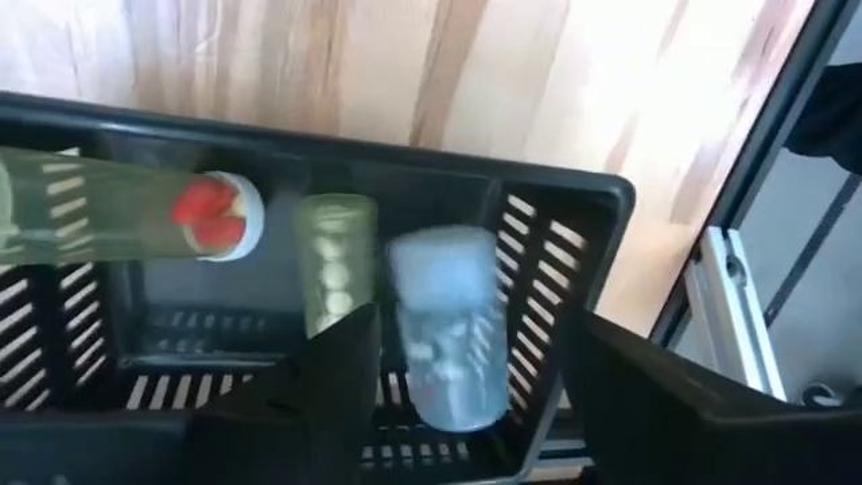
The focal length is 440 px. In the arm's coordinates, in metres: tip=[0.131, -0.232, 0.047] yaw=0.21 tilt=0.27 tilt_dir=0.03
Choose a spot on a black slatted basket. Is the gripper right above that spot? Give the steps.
Black slatted basket: pixel (566, 202)
Where the gripper would land: (437, 266)
Error right in the picture: about 0.038 m
Error up in the picture: about 0.021 m
Picture right, in the arm's axes = (cos(yaw), sin(yaw)) = (cos(0.21), sin(0.21)) = (0.978, 0.208)
Picture up, in the arm's axes = (-sin(yaw), cos(yaw)) = (-0.208, 0.978)
Move = error right * picture right + error up * picture up = 0.038 * (0.978, 0.208) + 0.021 * (-0.208, 0.978) = (0.033, 0.028) m
Goal = tip + move = (0.131, -0.232) + (0.033, 0.028) = (0.164, -0.204) m
Distance to move = sqrt(0.033^2 + 0.028^2) = 0.043 m
Lined up (within 0.02 m)? 0.043 >= 0.02, so no
